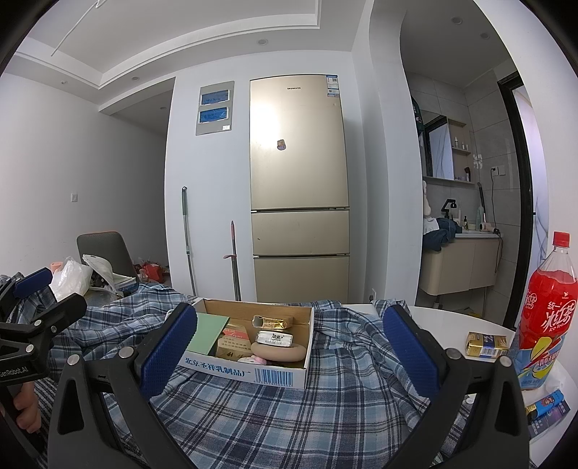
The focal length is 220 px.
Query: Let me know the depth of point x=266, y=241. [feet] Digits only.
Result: 3.9
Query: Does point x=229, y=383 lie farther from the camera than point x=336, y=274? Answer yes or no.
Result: no
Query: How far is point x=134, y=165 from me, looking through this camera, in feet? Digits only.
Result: 8.6
